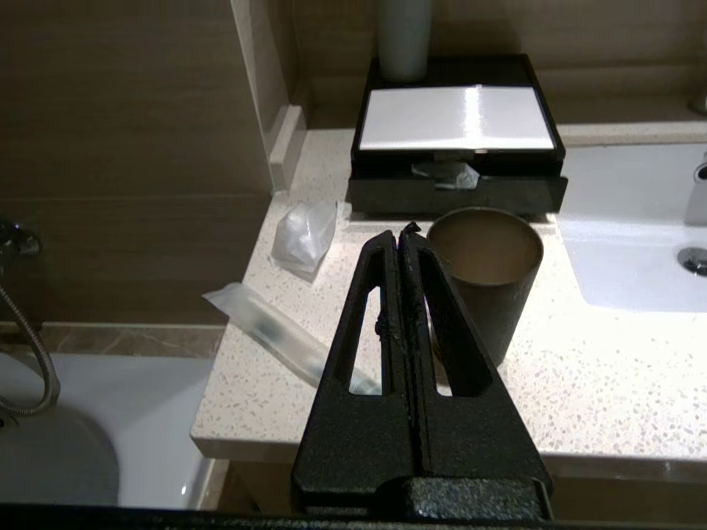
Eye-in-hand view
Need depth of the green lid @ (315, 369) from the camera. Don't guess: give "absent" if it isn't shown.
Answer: absent
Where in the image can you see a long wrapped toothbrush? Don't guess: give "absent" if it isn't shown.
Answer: (276, 334)
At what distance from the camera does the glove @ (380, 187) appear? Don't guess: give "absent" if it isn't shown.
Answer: absent
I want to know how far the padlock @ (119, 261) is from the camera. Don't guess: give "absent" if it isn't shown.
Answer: absent
